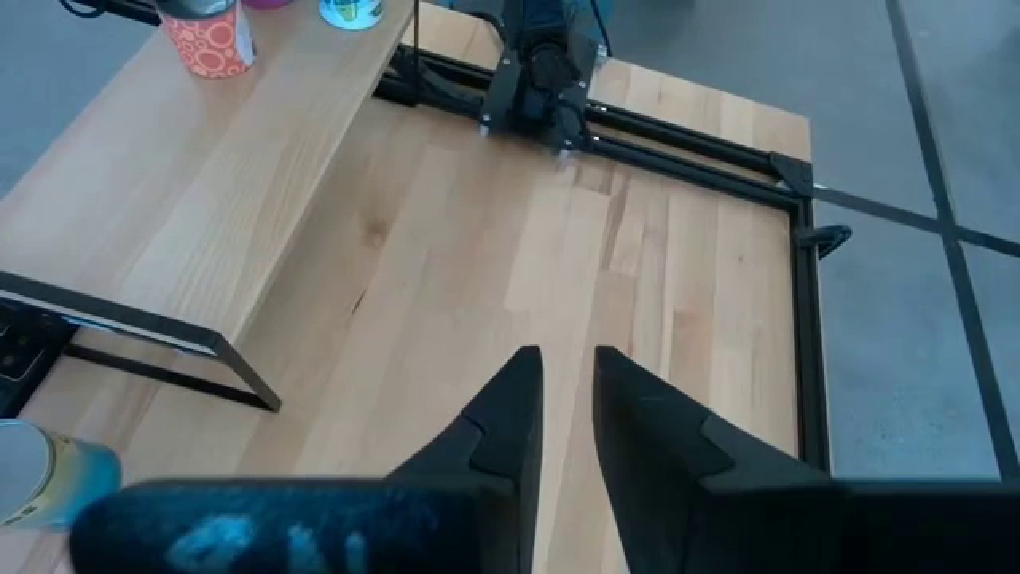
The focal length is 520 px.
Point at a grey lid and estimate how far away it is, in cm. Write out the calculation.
Position in the image: (34, 463)
Edge pixels: (25, 423), (25, 503)
Apparent span = 503 - 423 = 80 px
Physical span ~ 5.2 cm
Depth = focal length * physical span / apparent span = 520 * 5.2 / 80 = 33.8 cm
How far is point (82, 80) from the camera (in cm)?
162.7
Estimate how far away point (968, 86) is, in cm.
238.6
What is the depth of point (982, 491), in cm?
3.5
